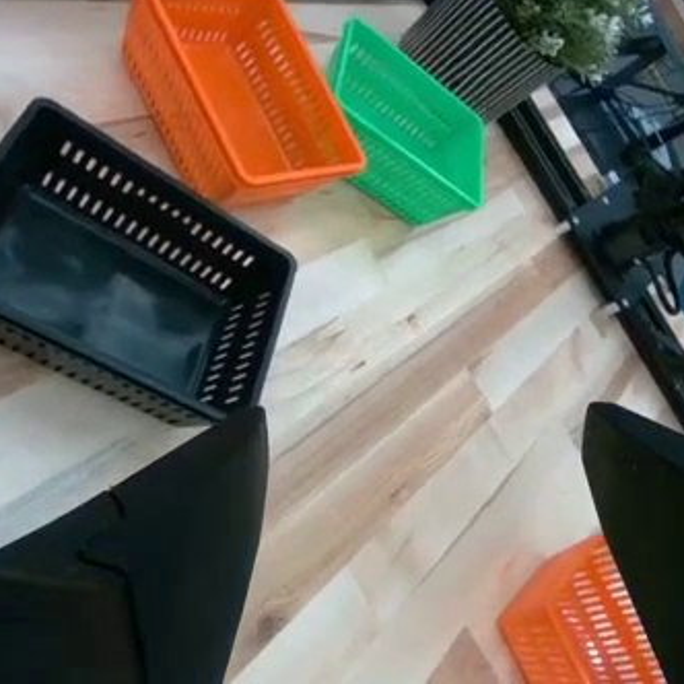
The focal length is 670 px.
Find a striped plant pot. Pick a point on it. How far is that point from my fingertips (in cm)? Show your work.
Where the fingertips would meet: pixel (426, 436), depth ≈ 11.0 cm
Striped plant pot: pixel (462, 42), depth ≈ 63.7 cm
Ahead = object depth − fingertip depth = 63.7 − 11.0 = 52.7 cm
Right of the fingertips ≈ 8.3 cm
Down from the fingertips ≈ -28.5 cm
Distance = √(ahead² + right² + down²) = √(52.7² + 8.3² + (-28.5)²) = 60.5 cm
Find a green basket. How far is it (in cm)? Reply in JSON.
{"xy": [421, 130], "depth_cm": 61.4}
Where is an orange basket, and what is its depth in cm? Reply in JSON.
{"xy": [223, 69], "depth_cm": 48.8}
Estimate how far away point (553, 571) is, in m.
0.492
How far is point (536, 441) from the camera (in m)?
0.580
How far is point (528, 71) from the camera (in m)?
0.636
